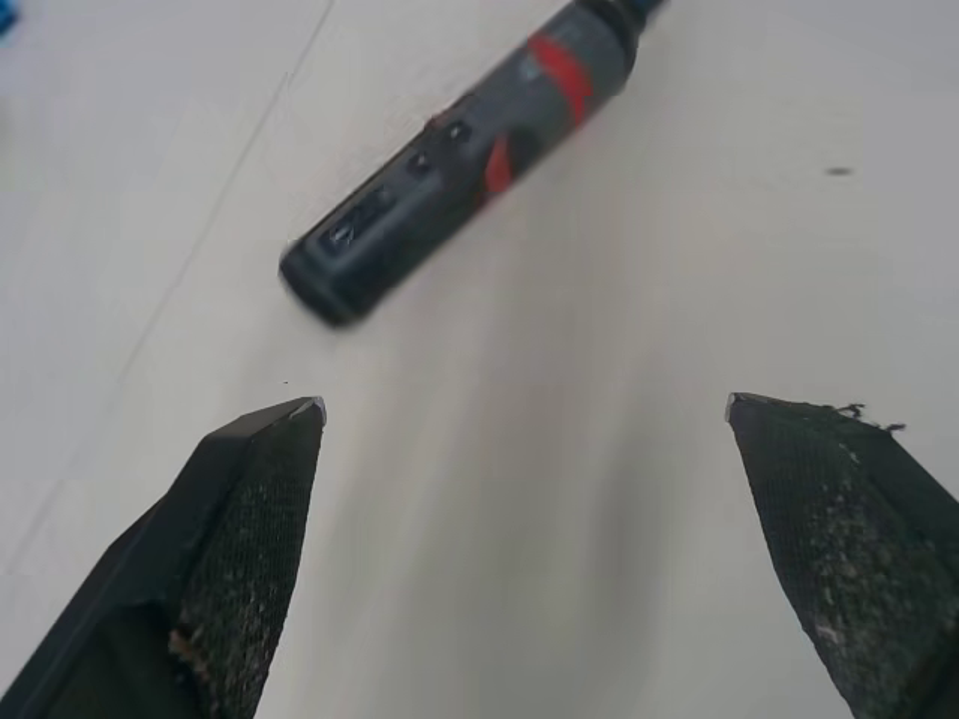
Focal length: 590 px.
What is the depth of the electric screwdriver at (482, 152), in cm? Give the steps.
True size ≈ 3.3 cm
Opposite edges: (446, 110), (510, 183)
Size in pixels = √((510 − 446)² + (183 − 110)²) = 97 px
Distance from the camera = focal length × true size ÷ size in pixels = 590 × 3.3 ÷ 97 = 20.1 cm
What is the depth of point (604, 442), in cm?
18.6
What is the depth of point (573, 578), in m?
0.175
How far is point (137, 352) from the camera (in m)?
0.238
